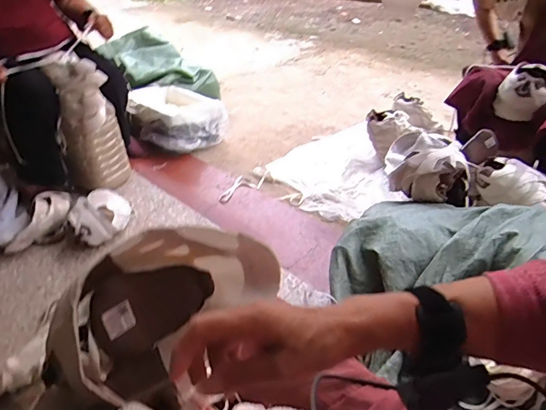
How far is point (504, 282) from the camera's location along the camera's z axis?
1.081ft

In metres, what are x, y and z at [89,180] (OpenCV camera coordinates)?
(-0.650, -0.086, 1.448)

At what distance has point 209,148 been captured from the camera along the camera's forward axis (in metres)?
1.725

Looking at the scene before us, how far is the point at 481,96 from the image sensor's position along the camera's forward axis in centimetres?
131.8

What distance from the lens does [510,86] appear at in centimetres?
126.2

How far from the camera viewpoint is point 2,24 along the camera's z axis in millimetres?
1317

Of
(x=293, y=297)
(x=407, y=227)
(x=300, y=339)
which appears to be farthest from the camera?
(x=293, y=297)

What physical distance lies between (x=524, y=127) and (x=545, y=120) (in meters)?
0.058

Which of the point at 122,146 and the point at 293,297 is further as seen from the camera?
the point at 122,146

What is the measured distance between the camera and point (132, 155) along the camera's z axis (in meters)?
1.632

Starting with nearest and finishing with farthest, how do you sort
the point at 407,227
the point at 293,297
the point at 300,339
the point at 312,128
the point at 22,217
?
the point at 300,339
the point at 407,227
the point at 293,297
the point at 22,217
the point at 312,128

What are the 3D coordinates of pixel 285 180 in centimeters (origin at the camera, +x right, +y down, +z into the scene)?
(4.9, -9.4, 153.6)

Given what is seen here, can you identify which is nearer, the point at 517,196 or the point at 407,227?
the point at 407,227

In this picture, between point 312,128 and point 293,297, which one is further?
point 312,128

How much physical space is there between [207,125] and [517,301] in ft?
4.996

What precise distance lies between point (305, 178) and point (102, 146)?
718 mm

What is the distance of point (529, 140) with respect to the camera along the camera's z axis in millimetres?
1227

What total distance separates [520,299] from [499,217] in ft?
2.252

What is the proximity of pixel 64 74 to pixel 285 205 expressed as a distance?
79.2cm

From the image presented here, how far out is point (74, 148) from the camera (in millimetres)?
1349

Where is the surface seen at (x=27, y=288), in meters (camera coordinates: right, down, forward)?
(-0.682, 0.232, 1.136)

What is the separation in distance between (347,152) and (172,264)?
1545mm

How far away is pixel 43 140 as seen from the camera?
135.0 cm
